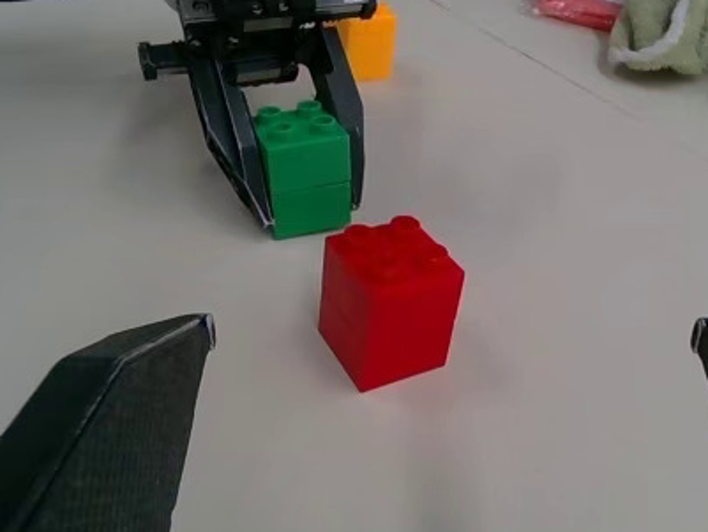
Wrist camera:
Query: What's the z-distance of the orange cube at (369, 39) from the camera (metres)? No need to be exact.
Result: 0.39 m
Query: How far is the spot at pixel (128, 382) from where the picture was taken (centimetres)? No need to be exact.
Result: 8 cm
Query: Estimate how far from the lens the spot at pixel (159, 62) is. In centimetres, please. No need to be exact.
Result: 28 cm
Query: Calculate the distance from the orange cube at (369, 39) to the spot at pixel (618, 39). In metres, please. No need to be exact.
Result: 0.20 m
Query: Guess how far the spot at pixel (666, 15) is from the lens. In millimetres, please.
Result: 485 mm
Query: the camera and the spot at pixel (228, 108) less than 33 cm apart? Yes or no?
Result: yes
